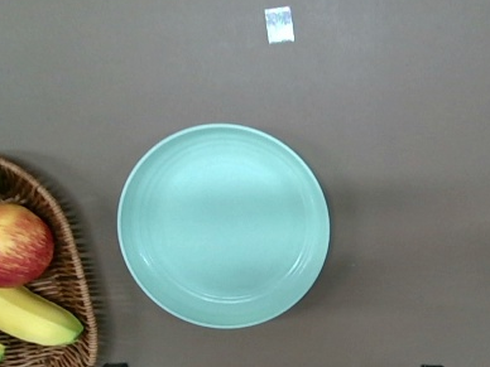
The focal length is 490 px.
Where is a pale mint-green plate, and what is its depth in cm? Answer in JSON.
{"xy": [222, 211], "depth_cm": 47.9}
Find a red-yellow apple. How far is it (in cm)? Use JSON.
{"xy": [4, 242], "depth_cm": 40.7}
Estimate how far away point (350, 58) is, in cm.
45.7
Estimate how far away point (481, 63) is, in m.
0.459
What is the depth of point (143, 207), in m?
0.471
